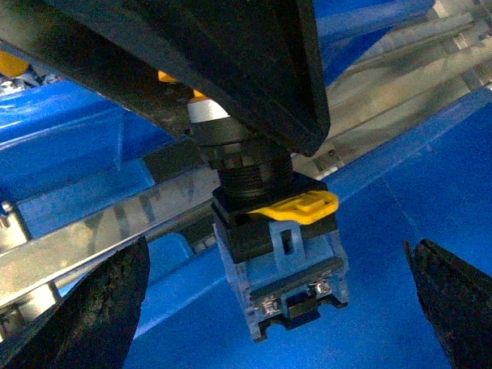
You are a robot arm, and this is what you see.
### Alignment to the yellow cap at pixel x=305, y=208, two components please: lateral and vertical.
right: 1.0 cm and up: 0.7 cm

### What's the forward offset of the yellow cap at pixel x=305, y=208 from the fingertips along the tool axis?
about 1.3 cm

